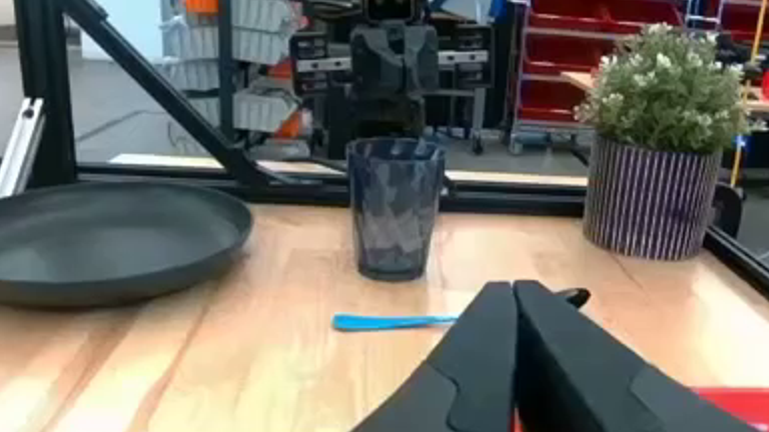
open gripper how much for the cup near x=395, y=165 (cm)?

about 7.5 centimetres

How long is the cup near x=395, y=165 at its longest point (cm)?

about 12.7 centimetres

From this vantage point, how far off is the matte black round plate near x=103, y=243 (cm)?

about 59.2 centimetres

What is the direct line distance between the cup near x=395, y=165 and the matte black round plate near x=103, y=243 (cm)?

about 28.9 centimetres

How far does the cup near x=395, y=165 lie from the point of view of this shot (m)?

about 0.531 metres

